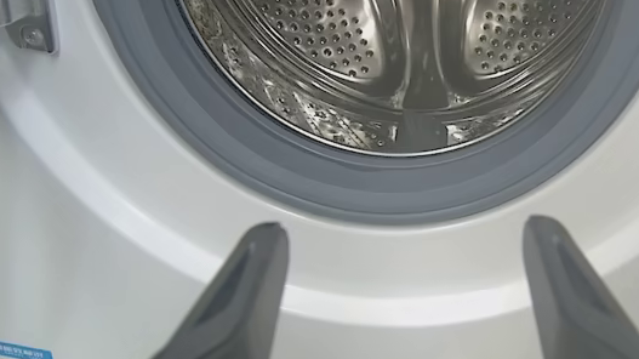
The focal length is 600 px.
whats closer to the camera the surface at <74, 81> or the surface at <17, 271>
The surface at <74, 81>

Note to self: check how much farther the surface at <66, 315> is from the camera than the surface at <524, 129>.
4.1 inches

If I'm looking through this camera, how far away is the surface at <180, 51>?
15.4 inches

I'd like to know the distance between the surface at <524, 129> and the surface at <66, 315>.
13.9 inches

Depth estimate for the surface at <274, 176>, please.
15.5 inches

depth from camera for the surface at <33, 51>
14.4 inches

